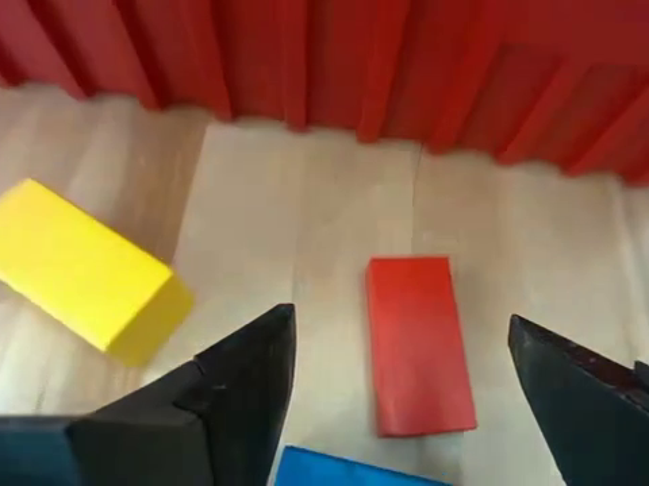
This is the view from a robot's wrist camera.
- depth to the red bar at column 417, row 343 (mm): 148
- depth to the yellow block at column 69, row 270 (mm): 131
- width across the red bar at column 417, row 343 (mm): 31
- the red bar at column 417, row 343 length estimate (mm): 61
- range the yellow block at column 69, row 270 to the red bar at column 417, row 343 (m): 0.111
